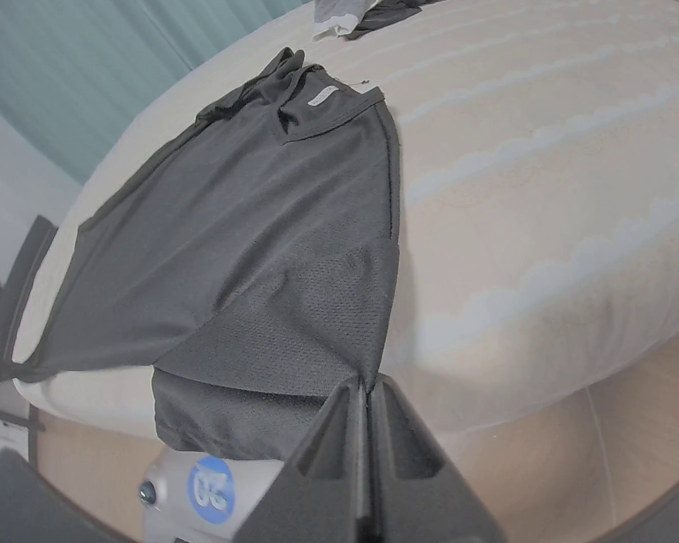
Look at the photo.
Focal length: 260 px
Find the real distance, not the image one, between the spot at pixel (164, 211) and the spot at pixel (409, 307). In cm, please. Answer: 28.2 cm
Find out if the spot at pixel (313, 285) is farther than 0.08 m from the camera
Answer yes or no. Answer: Yes
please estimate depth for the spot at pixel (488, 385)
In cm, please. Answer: 10.5 cm
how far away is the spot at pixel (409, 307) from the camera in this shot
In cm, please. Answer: 12.2 cm
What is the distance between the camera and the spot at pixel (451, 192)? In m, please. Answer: 0.135 m
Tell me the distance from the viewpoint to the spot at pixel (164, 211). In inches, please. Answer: 10.2 in
